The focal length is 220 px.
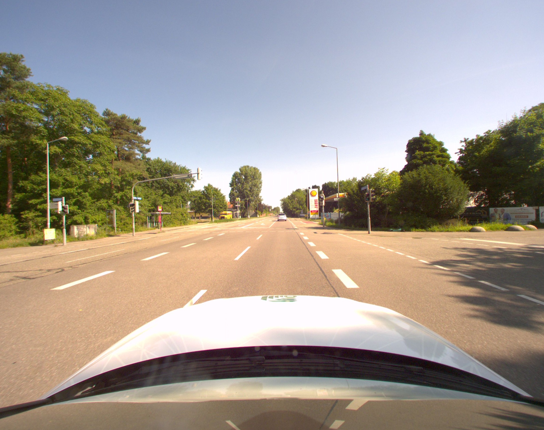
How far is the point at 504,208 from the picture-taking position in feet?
57.4

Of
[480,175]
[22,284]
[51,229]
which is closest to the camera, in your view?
[22,284]

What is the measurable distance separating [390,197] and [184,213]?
35.0m

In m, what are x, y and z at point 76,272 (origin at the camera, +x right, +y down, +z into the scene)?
(-5.59, 1.62, 6.41)

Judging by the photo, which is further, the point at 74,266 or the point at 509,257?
the point at 74,266

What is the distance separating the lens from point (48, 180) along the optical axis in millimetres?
20660

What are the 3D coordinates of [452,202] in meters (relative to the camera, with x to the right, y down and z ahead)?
(13.27, -0.91, 15.93)

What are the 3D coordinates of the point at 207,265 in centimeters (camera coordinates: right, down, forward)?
(-195, 151, 677)

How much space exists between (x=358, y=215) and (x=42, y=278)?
21.2 meters

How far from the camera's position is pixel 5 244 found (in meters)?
17.0

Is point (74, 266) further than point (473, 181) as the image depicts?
No

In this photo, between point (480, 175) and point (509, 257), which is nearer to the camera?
point (509, 257)

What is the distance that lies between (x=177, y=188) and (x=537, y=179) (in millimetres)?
55059

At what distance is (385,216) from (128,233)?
2809 centimetres

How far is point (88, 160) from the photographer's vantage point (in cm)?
2346

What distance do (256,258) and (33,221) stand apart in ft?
78.4

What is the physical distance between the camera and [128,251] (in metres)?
10.2

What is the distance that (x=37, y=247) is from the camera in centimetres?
1654

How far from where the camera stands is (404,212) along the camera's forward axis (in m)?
18.4

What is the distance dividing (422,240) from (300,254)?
7370 millimetres

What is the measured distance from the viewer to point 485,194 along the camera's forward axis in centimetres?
1963

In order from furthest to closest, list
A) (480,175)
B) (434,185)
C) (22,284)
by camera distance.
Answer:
1. (480,175)
2. (434,185)
3. (22,284)

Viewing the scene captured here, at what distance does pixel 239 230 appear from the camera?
21.0m
